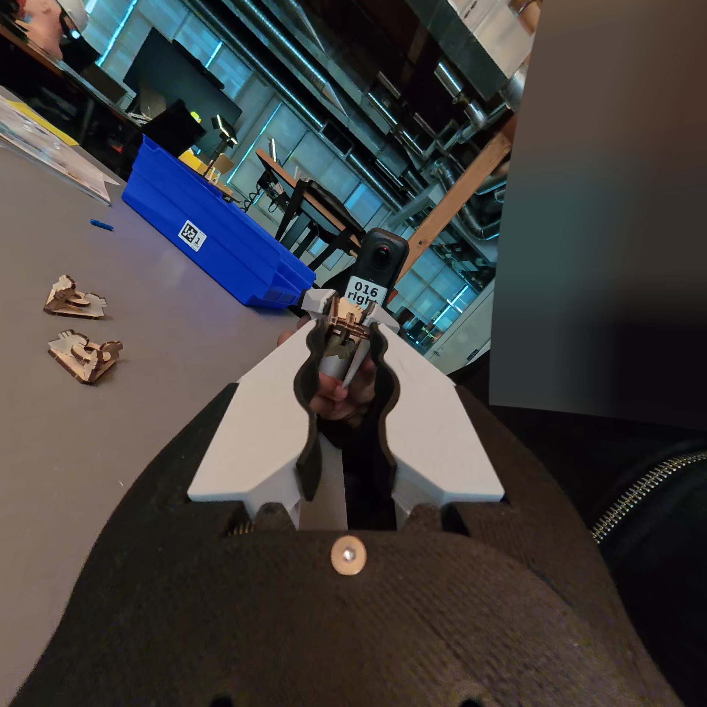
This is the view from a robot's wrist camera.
Answer this for the image: the surface at x=309, y=380 closer to the camera than the surface at x=72, y=223? Reply YES or NO.

YES.

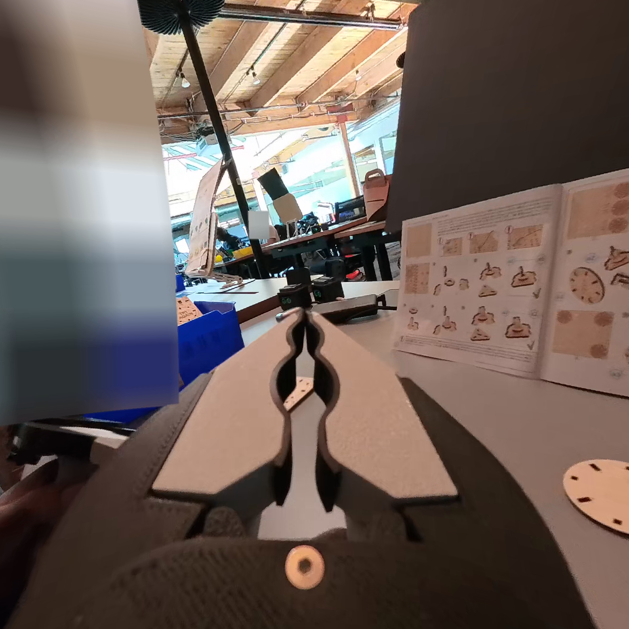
Answer this for the image: the surface at x=470, y=451 closer to the camera than the surface at x=588, y=305? Reply YES or NO.

YES.

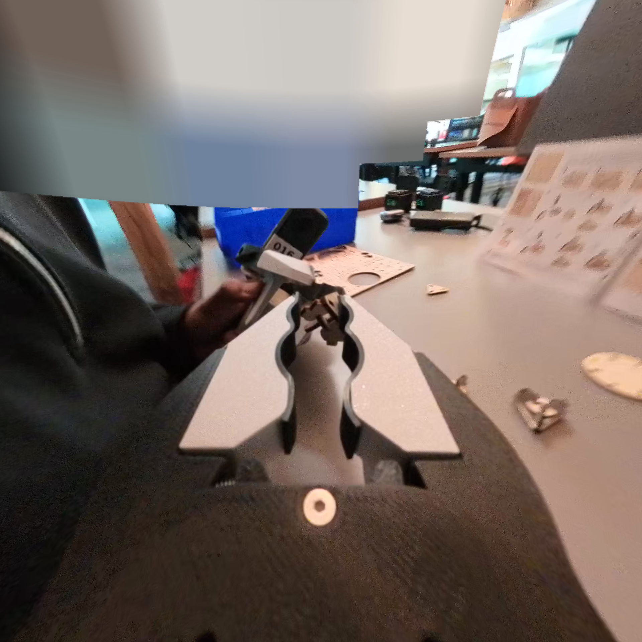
Answer this for the image: the surface at x=596, y=86 closer to the camera than the surface at x=325, y=465? Reply YES or NO.

NO.

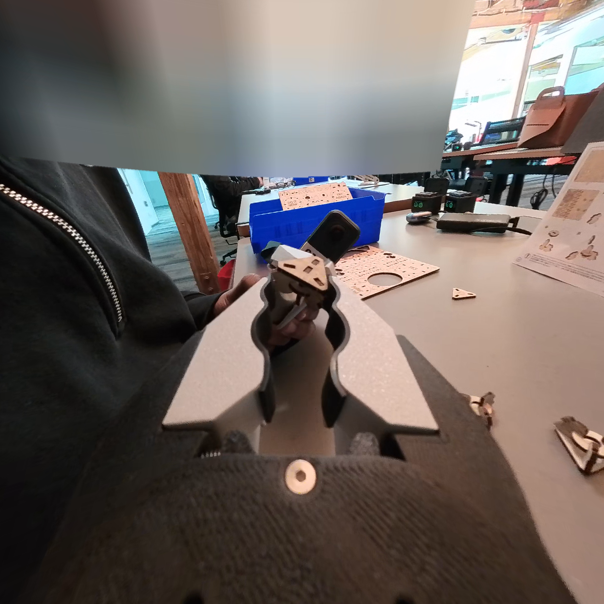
Answer this for the image: the surface at x=116, y=245 closer to the camera than the surface at x=200, y=422? Reply YES or NO.

NO.

